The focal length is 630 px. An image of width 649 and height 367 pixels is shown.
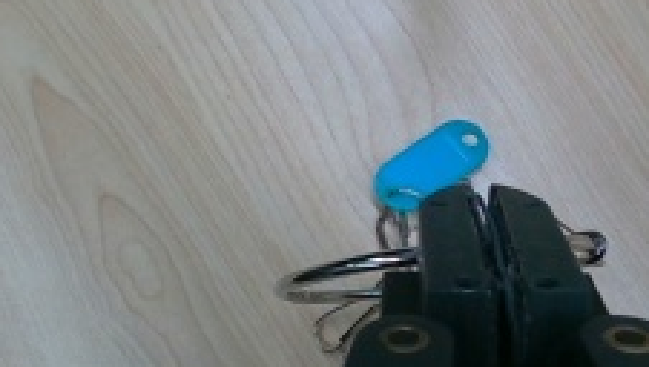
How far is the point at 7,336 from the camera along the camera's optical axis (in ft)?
0.788

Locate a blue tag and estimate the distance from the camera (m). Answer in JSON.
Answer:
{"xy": [432, 164], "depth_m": 0.229}

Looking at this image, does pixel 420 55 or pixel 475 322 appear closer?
pixel 475 322

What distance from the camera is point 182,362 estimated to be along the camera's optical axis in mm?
228

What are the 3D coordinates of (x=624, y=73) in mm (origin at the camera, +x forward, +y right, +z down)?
(229, 117, -44)

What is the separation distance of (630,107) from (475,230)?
0.536 ft

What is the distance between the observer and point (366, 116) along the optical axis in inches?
9.47

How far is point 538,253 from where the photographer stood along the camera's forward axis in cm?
8.5

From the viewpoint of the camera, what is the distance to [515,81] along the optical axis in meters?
0.235

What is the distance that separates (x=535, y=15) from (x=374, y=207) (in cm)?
10.1

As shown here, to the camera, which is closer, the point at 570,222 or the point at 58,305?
the point at 570,222

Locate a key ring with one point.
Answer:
(340, 276)

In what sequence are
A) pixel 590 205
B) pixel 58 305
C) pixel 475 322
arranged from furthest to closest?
pixel 58 305 → pixel 590 205 → pixel 475 322

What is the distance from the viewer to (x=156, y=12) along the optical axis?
0.263m

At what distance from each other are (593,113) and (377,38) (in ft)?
0.292

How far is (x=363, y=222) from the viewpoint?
0.231 metres

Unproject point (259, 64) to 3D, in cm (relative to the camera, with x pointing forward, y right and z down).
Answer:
(25.2, -2.4, -4.6)

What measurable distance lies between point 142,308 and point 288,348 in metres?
0.055

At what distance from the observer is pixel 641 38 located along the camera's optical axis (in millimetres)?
232
